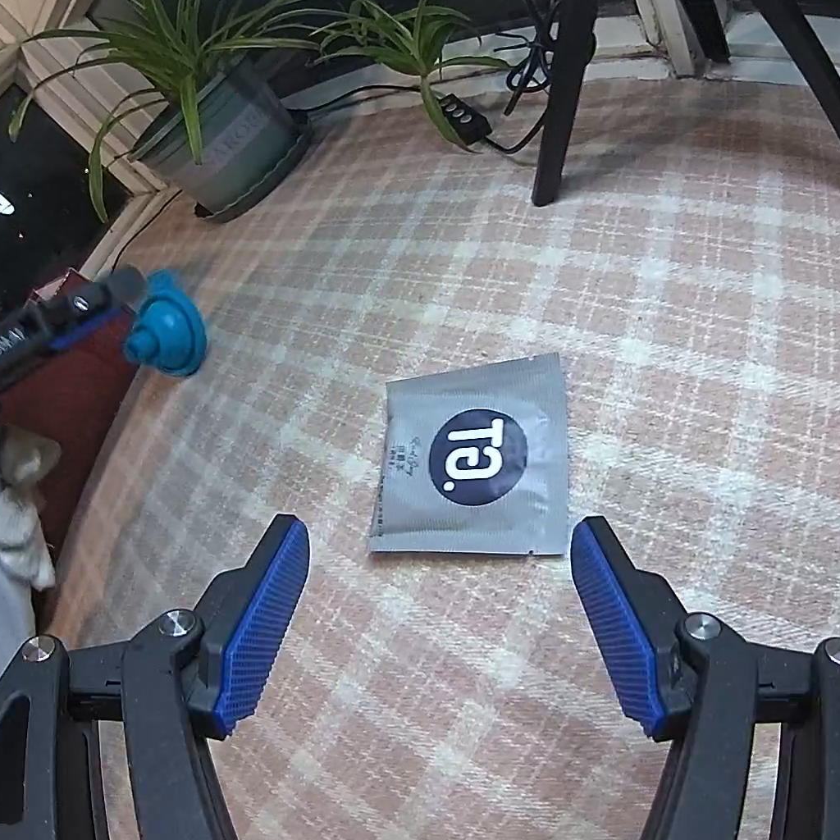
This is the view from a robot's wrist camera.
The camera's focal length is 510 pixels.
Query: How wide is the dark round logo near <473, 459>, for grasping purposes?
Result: 1.5 inches
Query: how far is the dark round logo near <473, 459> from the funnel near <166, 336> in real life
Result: 8.9 inches
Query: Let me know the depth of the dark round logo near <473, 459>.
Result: 7.2 inches
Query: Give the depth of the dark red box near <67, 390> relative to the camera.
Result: 13.0 inches
